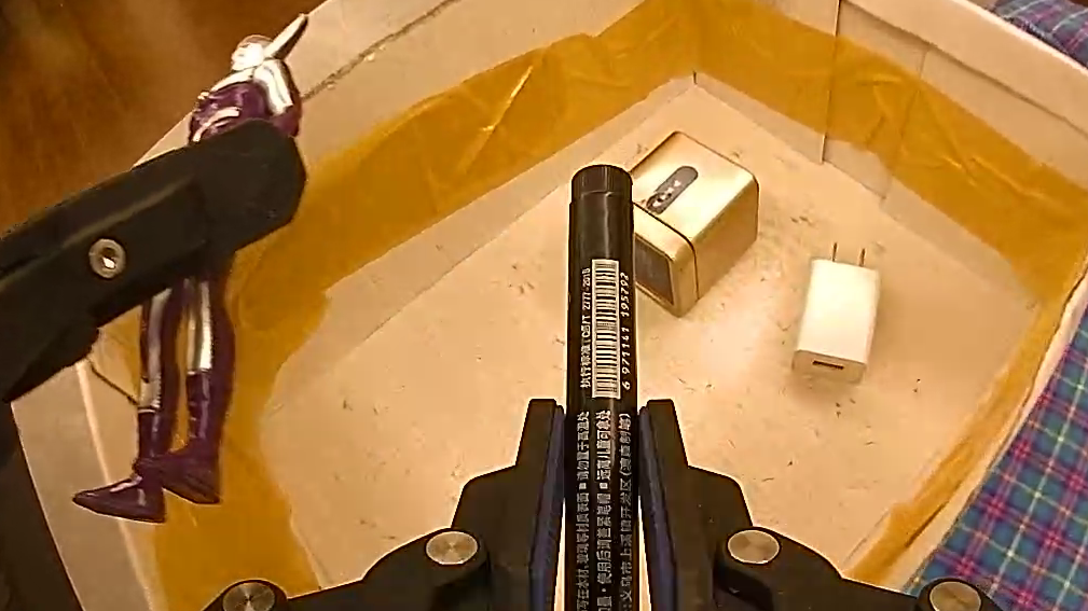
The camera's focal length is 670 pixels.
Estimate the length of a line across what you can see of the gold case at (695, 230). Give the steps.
True size ≈ 5.8 cm
Edge pixels: (632, 167), (731, 266)
Size in the image = √((731 − 632)² + (266 − 167)²) = 140 px
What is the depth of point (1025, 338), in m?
0.227
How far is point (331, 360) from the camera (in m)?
0.287
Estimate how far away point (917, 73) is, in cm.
22.5
